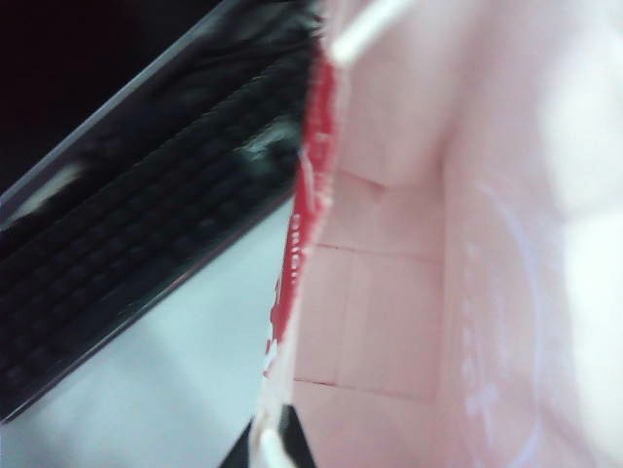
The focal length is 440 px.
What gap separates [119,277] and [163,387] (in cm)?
10.1

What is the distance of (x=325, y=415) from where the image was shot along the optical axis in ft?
0.966

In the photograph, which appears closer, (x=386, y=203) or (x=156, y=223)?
(x=386, y=203)

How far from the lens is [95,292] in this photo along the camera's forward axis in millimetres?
378

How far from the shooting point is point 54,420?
1.224 ft

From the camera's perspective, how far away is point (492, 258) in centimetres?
32.0

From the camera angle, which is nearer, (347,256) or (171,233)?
(347,256)

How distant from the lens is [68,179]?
415mm

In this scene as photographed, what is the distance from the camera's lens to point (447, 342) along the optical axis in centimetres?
31.7

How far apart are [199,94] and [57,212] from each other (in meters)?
0.169

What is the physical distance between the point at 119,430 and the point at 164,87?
317 millimetres

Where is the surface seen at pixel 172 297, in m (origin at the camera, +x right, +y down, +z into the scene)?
(-0.135, 0.058, 0.407)

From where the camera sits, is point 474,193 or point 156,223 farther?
point 156,223

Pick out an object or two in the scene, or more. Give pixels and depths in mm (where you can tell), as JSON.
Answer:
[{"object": "white cord handle", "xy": [365, 29]}, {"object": "paper bag", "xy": [409, 293], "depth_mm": 322}]

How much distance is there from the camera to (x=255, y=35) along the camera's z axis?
448 mm

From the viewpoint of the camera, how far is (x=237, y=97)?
16.82 inches

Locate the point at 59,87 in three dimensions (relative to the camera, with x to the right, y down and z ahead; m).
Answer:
(-0.159, -0.090, 0.271)

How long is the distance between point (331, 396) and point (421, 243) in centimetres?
12.7
